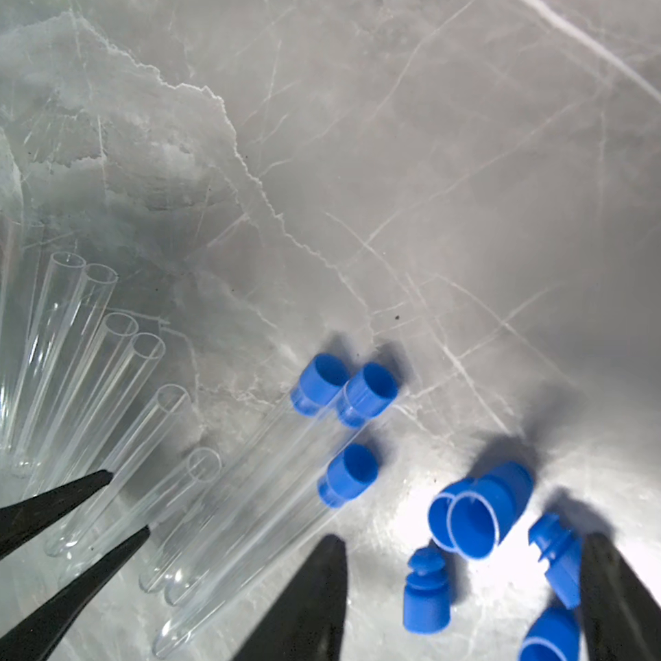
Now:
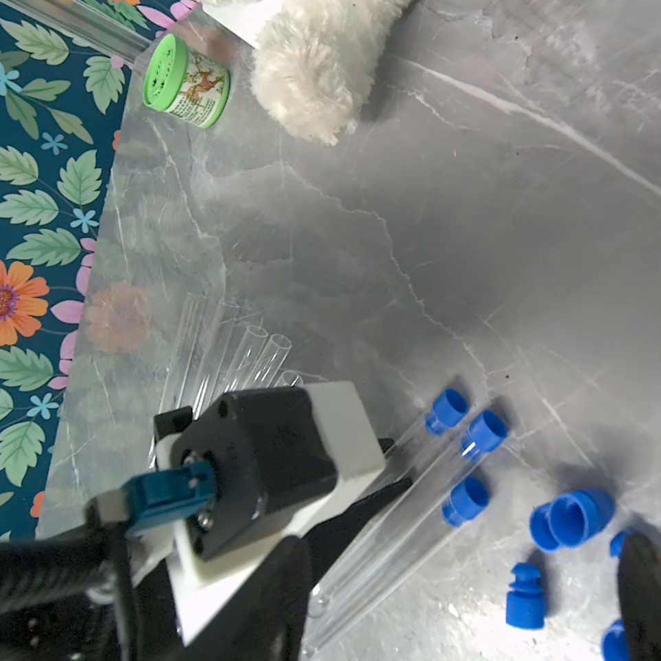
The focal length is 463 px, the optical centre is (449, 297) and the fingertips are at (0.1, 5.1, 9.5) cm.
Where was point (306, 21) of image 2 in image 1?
out of view
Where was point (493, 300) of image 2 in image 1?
[374, 214]
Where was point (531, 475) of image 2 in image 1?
[431, 442]
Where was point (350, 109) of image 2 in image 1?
out of view
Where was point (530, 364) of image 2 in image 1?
[426, 301]
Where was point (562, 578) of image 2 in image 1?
[470, 564]
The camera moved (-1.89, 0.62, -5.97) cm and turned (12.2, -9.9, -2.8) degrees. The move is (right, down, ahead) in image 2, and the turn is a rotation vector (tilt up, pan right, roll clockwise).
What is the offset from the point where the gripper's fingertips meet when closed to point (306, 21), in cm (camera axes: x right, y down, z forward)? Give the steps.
Match in image 1: out of view, so can't triangulate
Depth ≈ 26.0 cm
Right of the camera ≈ -8.1 cm
Down from the camera ≈ -14.5 cm
From the fingertips = (right, down, depth) - fingertips = (-8.1, -14.5, 26.0) - (0.1, 5.1, 9.5) = (-8.2, -19.6, 16.5) cm
Between the fingers? no
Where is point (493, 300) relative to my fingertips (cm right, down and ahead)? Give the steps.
Match in image 1: (374, 214)
Lens distortion: small
Without the rotation = (374, 214) rotated by (-12.2, 9.9, 2.8) degrees = (457, 313)
Disparity in x = 457 - 493 = -36 px
Pixels from centre = 457 - 449 = 8 px
Depth = (focal length · move right - pixels from centre · move ahead) / disparity = (463 · (-1.89) - 8 · (-5.97)) / (-36) = (-875.07 - (-47.76)) / (-36) = -827.31 / (-36) = 23.0 cm
Right of the camera = (x - centre x) · depth / focal length = (493 - 449) · 23.0 / 463 = 2.2 cm
Down from the camera = (y - centre y) · depth / focal length = (300 - 297) · 23.0 / 463 = 0.1 cm
From the fingertips = (right, down, depth) - fingertips = (2.2, 0.1, 23.0) - (0.1, 5.1, 9.5) = (2.1, -5.0, 13.5) cm
Between the fingers? no
